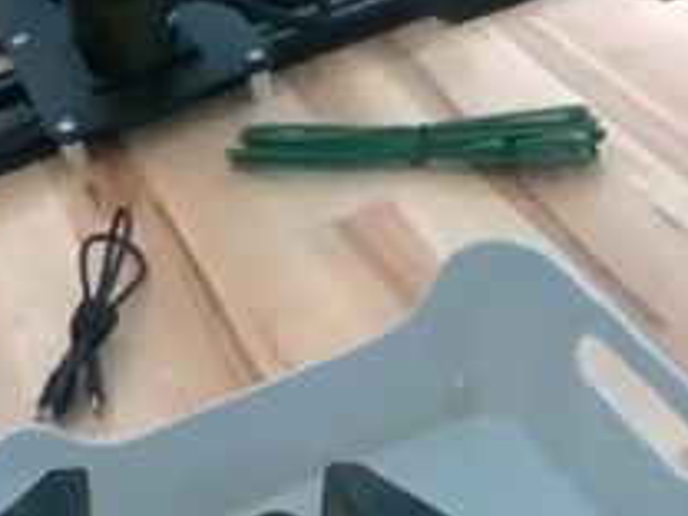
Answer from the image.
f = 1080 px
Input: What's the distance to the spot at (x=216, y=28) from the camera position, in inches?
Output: 23.4 inches
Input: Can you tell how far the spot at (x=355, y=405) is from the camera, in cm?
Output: 37.9 centimeters
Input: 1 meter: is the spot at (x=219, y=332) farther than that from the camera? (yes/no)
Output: No
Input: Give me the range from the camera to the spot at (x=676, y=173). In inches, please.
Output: 20.1 inches
